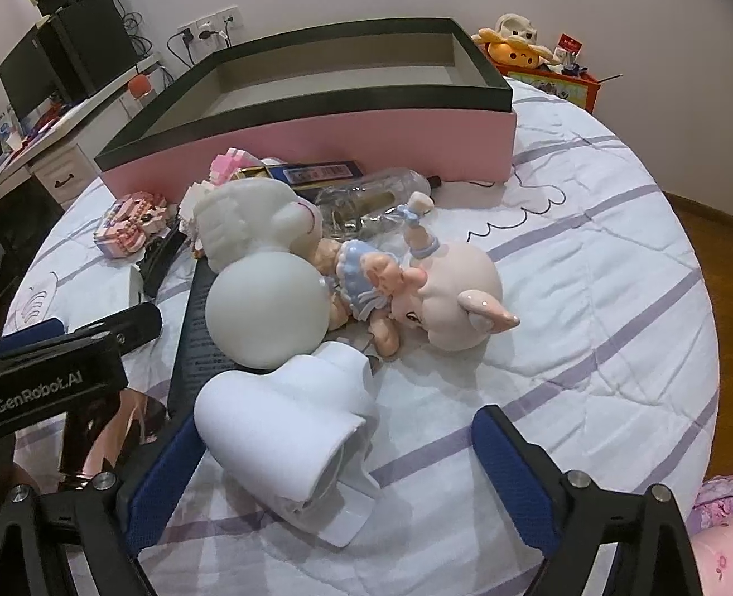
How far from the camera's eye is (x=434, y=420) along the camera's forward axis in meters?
0.117

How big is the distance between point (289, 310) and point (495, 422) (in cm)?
7.5

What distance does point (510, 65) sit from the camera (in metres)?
0.705

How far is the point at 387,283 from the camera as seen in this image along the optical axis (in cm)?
11.7

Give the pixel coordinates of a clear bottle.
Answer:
(372, 200)

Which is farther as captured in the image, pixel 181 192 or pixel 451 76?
pixel 451 76

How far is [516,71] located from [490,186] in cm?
83.5

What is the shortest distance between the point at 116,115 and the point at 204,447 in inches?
47.86

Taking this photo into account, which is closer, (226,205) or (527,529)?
(527,529)

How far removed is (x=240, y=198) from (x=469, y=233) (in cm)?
11.2

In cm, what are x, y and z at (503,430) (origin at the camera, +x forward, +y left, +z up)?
(9.1, -4.1, -3.9)

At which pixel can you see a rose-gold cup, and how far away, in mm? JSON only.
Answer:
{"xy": [83, 435], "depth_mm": 89}

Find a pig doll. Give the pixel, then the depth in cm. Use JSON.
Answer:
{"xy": [434, 289], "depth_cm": 11.1}

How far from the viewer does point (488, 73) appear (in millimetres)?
176

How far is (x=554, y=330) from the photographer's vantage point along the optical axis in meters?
0.131

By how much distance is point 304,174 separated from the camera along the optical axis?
0.155 m

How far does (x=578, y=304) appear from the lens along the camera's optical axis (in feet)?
0.447

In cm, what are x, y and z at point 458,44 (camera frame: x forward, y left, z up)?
(26.1, -9.5, 24.8)

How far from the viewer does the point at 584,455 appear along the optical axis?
0.328 feet

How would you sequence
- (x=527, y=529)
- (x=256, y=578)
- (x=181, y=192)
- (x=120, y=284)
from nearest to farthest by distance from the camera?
(x=527, y=529) → (x=256, y=578) → (x=120, y=284) → (x=181, y=192)
